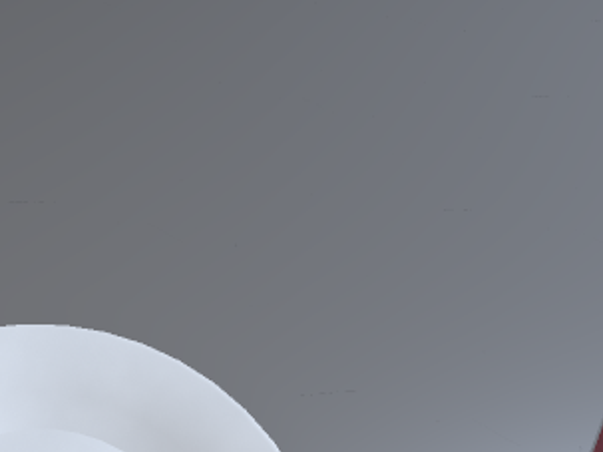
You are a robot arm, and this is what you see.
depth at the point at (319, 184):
55 cm.
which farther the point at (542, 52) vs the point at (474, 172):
The point at (542, 52).
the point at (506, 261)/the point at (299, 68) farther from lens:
The point at (299, 68).
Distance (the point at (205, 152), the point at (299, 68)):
16 cm.
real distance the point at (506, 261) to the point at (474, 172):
10 cm.
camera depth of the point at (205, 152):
54 cm.
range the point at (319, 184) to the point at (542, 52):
35 cm.
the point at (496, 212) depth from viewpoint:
58 cm.
